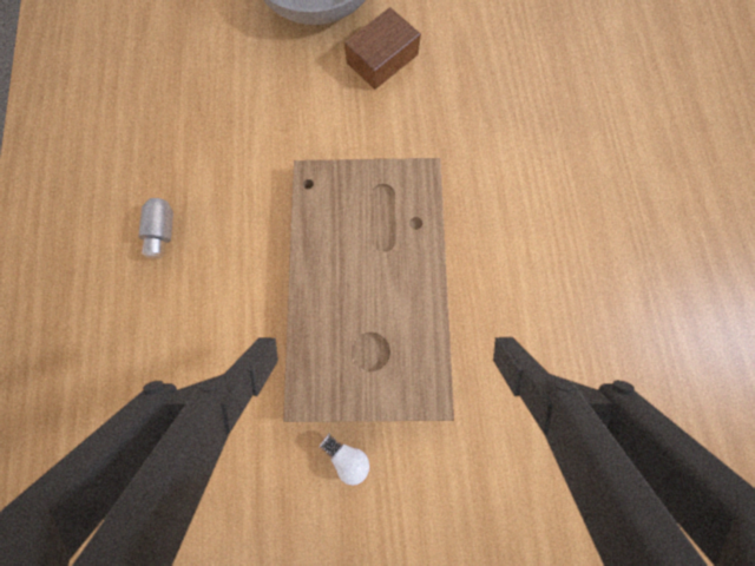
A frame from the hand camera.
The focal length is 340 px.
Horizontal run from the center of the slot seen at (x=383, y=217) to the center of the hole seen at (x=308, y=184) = 2.4 inches
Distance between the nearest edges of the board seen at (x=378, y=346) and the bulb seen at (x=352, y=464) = 0.3 inches
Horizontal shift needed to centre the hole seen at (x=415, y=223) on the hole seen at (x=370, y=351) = 3.8 inches
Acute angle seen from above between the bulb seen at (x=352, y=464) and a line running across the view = 39°
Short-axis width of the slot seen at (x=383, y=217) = 0.7 inches
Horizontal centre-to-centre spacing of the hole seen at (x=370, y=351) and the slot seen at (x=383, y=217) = 3.8 inches
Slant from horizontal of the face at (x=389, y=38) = 0°
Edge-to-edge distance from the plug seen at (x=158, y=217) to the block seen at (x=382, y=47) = 7.3 inches
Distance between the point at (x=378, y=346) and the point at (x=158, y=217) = 7.3 inches
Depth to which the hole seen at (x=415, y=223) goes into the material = 0.2 inches
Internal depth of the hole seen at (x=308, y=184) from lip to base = 0.5 inches
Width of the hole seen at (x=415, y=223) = 0.4 inches
